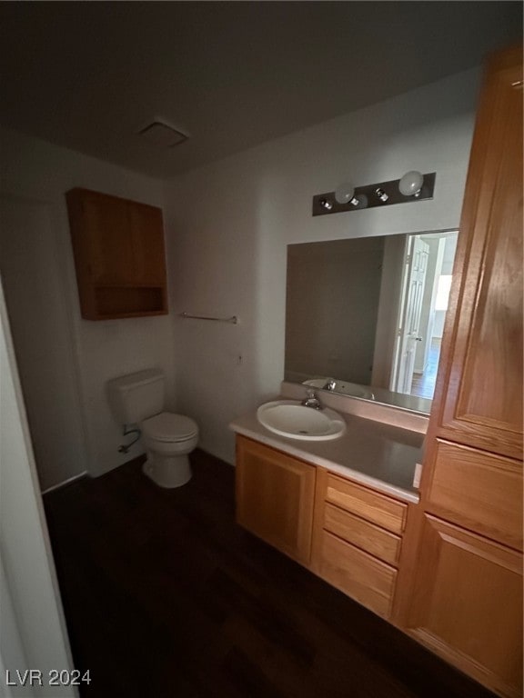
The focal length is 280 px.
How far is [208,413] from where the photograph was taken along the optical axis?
8.27 ft

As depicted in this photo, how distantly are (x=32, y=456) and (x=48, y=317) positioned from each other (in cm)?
185

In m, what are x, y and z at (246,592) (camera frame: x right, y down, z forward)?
(-0.08, 1.25, 1.44)

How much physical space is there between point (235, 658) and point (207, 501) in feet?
3.05

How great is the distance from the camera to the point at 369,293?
1.61 meters

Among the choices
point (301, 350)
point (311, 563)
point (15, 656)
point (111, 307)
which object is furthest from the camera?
point (111, 307)

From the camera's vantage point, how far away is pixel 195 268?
7.64 feet

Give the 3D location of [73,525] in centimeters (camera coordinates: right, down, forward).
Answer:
(-124, 116, 183)

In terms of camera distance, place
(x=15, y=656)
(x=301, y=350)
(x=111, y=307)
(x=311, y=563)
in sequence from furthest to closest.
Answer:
(x=111, y=307)
(x=301, y=350)
(x=311, y=563)
(x=15, y=656)

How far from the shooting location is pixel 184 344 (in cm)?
258

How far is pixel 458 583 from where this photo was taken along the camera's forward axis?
1059 millimetres

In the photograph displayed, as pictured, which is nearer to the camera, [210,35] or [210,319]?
[210,35]

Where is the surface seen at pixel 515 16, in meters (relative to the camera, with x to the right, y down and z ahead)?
(0.86, -1.13, 0.95)

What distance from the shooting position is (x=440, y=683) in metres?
1.13

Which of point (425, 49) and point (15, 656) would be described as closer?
point (15, 656)

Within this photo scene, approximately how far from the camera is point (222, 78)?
4.04 feet

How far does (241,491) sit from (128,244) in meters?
1.90

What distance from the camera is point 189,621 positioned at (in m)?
1.32

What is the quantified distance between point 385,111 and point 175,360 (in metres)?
2.34

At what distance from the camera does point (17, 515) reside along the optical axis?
1.76 ft

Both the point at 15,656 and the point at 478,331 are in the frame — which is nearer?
the point at 15,656

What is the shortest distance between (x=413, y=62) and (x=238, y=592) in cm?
255

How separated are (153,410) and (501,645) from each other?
231 centimetres
